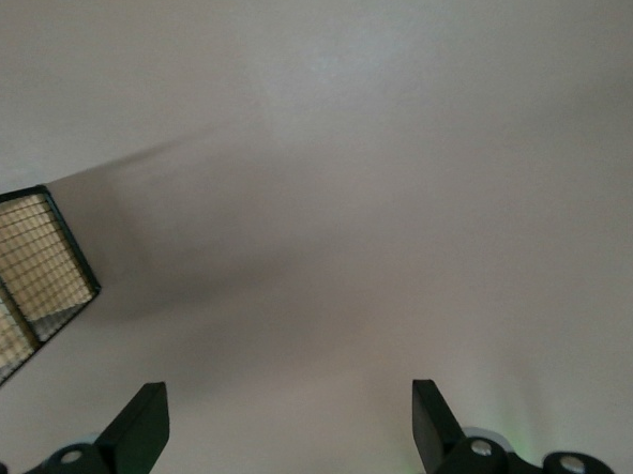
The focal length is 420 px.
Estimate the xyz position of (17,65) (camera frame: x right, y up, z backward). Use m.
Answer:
(-0.351, 0.201, -0.482)

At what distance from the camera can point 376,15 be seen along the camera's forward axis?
497 mm

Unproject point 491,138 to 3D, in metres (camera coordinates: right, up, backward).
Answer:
(0.232, 0.131, -0.548)

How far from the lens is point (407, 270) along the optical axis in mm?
591

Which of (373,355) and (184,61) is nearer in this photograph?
(184,61)

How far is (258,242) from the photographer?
56.3cm

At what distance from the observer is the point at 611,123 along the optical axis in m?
0.55

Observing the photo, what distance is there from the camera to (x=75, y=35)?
18.85 inches

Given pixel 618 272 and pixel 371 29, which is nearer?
pixel 371 29

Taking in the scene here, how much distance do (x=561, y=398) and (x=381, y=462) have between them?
31.5 centimetres

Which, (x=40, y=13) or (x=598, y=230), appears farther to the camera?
(x=598, y=230)

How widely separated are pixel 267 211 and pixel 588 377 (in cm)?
58.3

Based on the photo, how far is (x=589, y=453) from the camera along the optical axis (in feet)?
2.33

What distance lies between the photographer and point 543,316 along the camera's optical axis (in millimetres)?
628

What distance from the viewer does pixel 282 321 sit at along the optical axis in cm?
59.7

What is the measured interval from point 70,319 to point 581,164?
2.275 feet

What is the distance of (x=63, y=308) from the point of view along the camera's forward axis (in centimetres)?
54.8

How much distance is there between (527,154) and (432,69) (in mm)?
177

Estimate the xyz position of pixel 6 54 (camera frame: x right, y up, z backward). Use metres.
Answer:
(-0.360, 0.213, -0.478)

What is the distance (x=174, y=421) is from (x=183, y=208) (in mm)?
332

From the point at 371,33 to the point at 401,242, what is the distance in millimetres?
272
